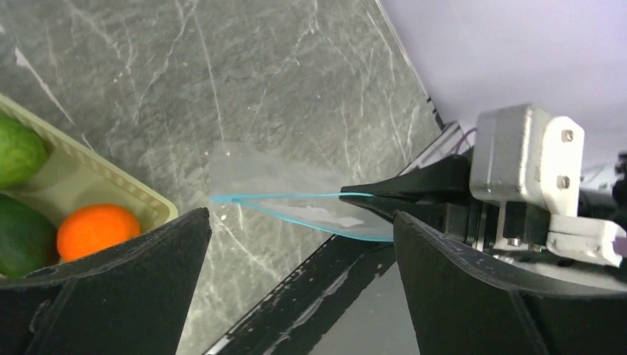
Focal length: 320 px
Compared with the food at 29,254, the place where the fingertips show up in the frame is higher.
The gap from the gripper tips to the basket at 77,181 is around 353 mm.
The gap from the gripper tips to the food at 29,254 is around 314 mm.
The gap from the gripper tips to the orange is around 275 mm.
